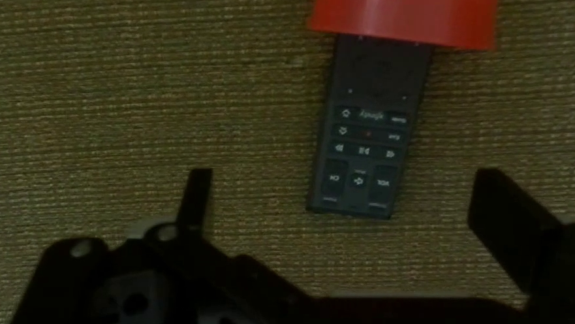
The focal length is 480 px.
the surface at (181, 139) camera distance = 10.0 inches
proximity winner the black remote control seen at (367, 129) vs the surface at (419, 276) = The black remote control seen at (367, 129)
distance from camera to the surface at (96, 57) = 9.4 inches
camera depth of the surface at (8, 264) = 11.0 inches
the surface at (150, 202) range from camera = 10.5 inches
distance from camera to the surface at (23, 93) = 9.7 inches
